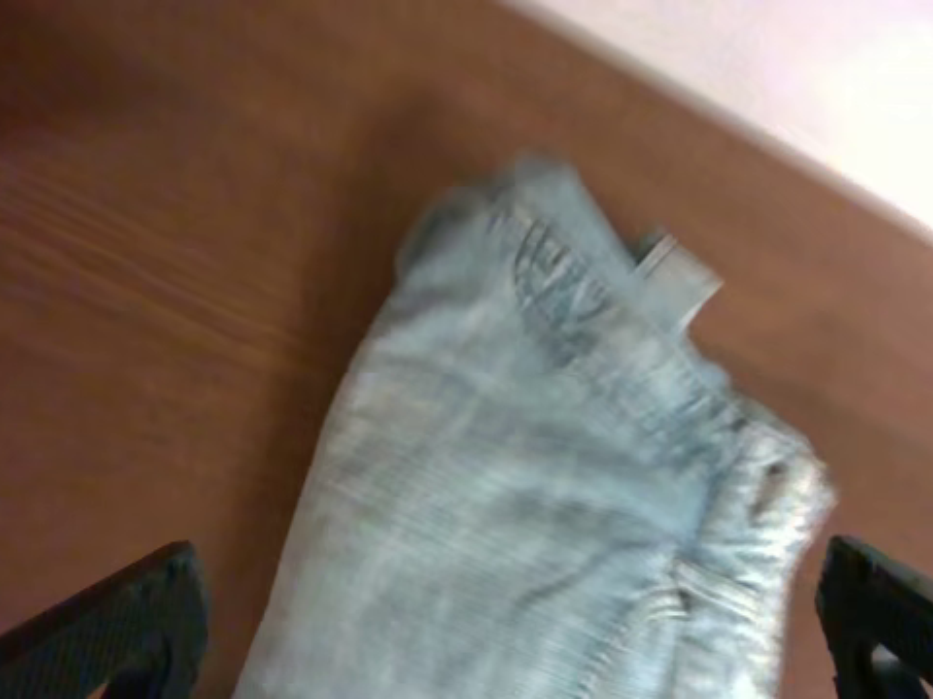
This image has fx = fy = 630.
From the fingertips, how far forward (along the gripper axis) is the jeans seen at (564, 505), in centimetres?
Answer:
Ignoring sideways offset, the jeans seen at (564, 505) is ahead of the fingertips along the gripper's pointing direction by 12.4 centimetres.
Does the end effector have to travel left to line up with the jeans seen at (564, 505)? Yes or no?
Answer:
No
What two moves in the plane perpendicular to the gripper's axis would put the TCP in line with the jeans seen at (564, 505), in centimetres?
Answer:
To center the jeans seen at (564, 505) on the tool axis, the gripper moves 1.9 centimetres right and 9.1 centimetres down.
